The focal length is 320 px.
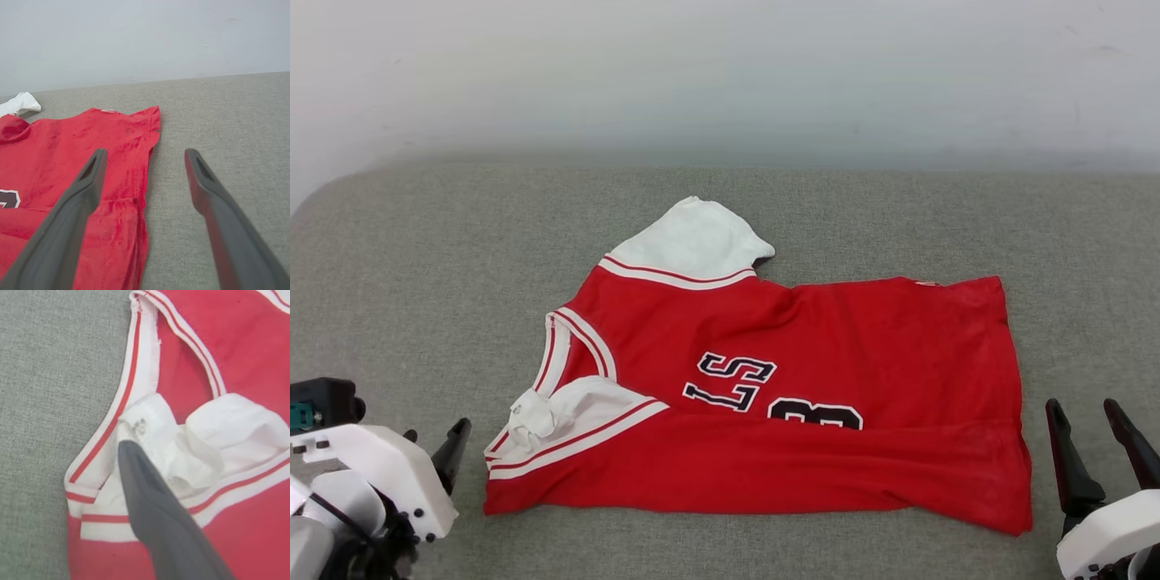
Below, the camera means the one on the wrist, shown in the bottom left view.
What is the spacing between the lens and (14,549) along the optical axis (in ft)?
0.49

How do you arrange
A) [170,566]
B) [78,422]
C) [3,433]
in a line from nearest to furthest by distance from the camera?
1. [170,566]
2. [3,433]
3. [78,422]

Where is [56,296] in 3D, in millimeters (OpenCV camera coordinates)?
(-61, -99, 214)

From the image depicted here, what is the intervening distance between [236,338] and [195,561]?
22.0cm

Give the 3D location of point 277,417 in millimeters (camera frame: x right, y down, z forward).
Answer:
(70, -10, 193)

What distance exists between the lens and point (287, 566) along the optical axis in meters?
0.21

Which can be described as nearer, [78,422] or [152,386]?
[78,422]

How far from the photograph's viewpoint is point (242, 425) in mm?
184

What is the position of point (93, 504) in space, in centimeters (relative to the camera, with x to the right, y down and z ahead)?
(-2.7, 3.6, 16.5)

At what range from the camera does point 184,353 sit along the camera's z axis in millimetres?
234

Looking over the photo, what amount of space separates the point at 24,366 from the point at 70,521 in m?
0.10

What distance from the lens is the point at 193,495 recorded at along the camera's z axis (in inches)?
6.79

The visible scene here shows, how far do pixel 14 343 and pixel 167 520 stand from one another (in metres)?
0.16

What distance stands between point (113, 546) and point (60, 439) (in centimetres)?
6.5

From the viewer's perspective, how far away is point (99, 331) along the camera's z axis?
218mm

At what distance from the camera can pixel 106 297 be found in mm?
232

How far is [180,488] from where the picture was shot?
0.17 meters

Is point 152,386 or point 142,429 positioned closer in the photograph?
point 142,429

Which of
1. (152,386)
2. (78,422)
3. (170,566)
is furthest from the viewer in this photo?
(152,386)

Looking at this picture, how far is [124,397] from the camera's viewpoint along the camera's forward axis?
0.20 metres

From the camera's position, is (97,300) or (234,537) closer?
(234,537)

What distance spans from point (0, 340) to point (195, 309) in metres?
0.15

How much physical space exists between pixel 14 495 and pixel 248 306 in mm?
228
